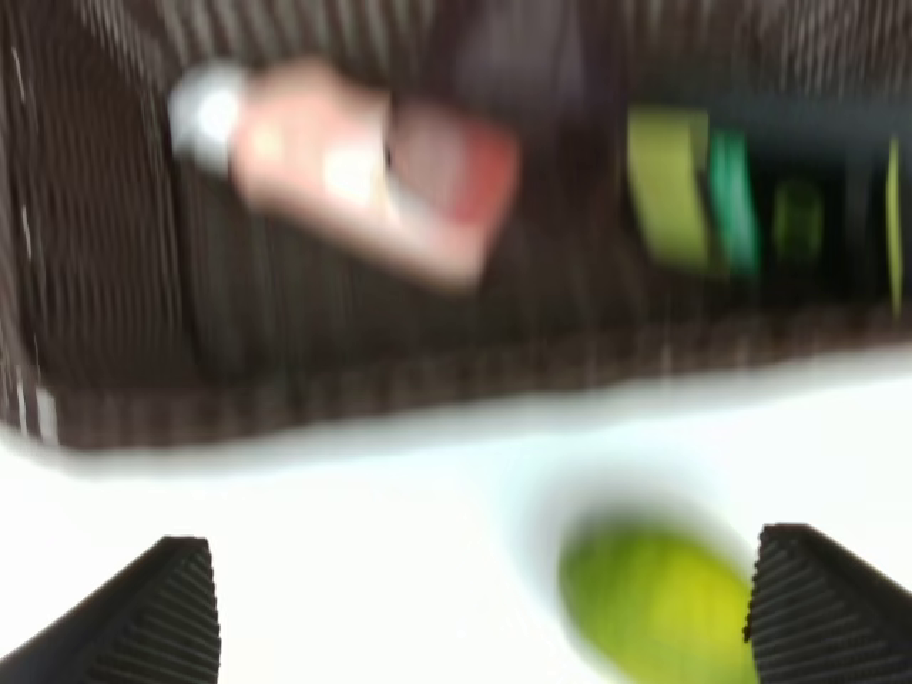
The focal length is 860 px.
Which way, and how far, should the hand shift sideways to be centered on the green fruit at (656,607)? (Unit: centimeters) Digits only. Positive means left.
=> -5.3
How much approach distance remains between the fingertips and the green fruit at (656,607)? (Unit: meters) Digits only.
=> 0.099
